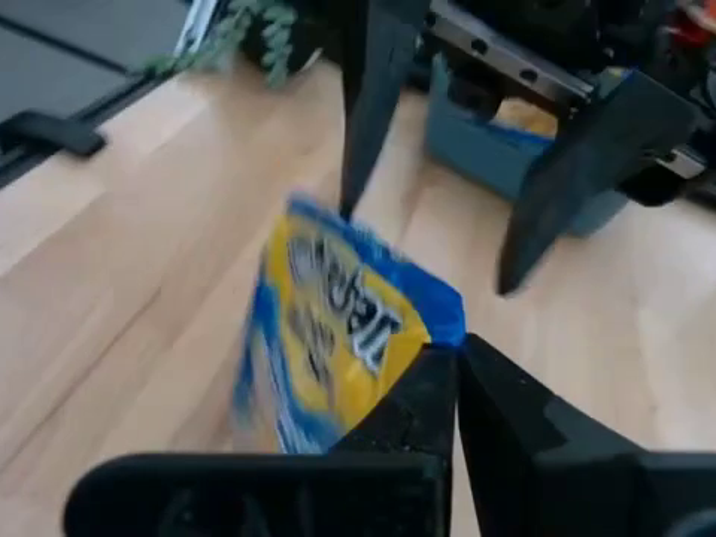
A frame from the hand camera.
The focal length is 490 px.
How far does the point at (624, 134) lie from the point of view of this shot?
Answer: approx. 0.147 meters
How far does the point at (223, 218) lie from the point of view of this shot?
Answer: approx. 0.316 meters
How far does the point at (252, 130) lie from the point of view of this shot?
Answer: approx. 0.392 meters
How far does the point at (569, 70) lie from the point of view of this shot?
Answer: approx. 0.161 meters
